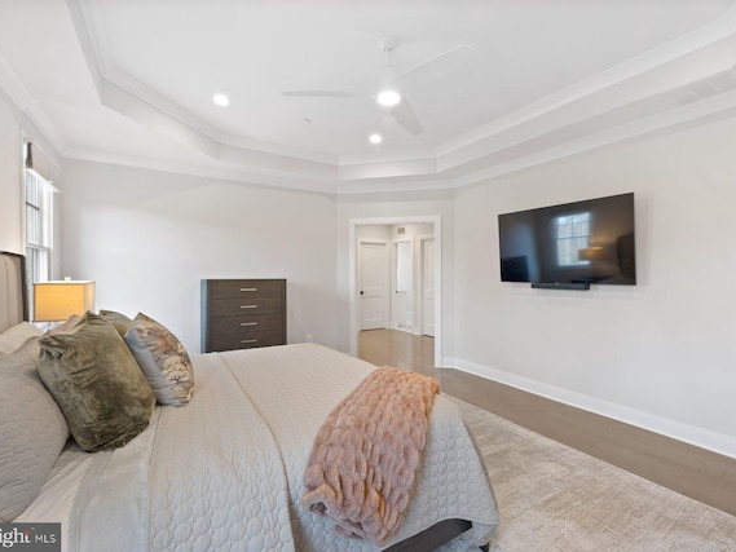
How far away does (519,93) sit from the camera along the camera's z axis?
2.99 metres

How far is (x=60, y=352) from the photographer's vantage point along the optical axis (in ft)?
4.35

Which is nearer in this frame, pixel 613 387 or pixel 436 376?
pixel 613 387

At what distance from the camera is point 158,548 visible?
1072 mm

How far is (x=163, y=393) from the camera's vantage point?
1745 mm

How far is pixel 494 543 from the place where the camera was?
1.74 metres

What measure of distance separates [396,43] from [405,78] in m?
0.26

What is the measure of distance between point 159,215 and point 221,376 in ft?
8.96

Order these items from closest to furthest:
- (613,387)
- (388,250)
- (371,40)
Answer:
(371,40) < (613,387) < (388,250)

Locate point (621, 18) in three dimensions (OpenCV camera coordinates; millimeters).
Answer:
(1503, -1522, 2089)

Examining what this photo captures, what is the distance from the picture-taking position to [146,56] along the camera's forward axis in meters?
2.59

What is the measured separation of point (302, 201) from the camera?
509 cm

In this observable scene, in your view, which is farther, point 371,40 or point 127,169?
point 127,169

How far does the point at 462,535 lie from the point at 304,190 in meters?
4.31

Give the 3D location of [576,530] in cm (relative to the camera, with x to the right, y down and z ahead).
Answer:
(105, 128, 179)

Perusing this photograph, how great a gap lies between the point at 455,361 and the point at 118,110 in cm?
445

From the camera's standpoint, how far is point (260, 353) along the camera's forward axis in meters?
2.89

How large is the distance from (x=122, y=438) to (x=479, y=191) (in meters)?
4.25

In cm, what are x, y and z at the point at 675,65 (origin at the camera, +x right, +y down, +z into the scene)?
(208, -142, 236)

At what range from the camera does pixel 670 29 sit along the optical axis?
2178 millimetres

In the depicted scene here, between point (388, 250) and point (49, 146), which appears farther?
point (388, 250)

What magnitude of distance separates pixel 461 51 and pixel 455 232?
3242 mm

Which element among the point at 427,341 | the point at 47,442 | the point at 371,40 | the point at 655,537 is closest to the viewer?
the point at 47,442
